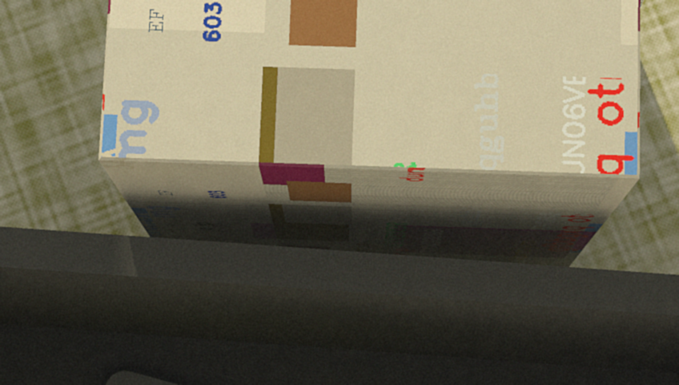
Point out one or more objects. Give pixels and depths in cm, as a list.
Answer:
- box (375, 123): 50.4 cm

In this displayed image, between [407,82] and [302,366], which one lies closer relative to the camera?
[407,82]

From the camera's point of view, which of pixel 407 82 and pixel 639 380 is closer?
pixel 407 82

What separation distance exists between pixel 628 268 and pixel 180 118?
0.871 ft

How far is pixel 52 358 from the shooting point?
2.308ft

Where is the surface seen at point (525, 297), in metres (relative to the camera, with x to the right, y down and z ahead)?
(0.056, 0.031, 0.539)

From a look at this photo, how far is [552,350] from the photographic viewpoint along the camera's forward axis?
656 mm

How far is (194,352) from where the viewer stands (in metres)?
0.70

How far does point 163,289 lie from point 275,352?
14.4cm

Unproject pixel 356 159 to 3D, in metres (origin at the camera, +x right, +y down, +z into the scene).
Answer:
(0.005, -0.009, 0.502)

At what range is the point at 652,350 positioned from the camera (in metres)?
0.63

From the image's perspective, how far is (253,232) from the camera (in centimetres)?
61.3

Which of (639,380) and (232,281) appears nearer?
(232,281)

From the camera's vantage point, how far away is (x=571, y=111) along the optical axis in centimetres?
50.4

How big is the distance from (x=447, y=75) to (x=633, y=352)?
0.586 ft

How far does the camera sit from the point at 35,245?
1.781 ft

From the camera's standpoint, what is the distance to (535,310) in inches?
21.61

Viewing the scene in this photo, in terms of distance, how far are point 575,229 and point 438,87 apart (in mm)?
103
